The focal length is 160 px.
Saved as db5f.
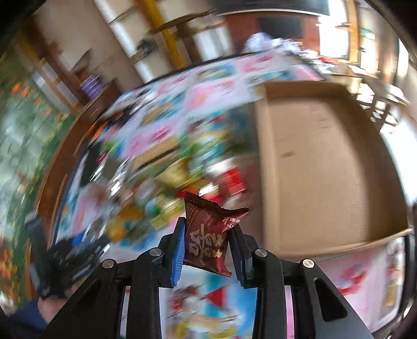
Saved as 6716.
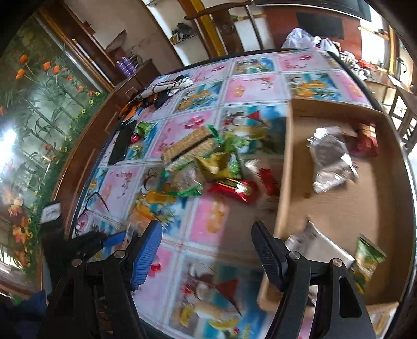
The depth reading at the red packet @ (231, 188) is 214 millimetres.
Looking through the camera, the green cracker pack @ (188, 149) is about 248 millimetres away.
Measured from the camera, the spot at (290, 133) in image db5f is 224 millimetres away.
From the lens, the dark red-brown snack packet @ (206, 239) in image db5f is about 102 millimetres away.
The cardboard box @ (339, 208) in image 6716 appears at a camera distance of 148 millimetres.
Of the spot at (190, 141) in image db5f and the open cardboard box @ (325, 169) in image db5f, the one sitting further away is the spot at (190, 141) in image db5f.
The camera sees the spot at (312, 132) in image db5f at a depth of 210 millimetres.
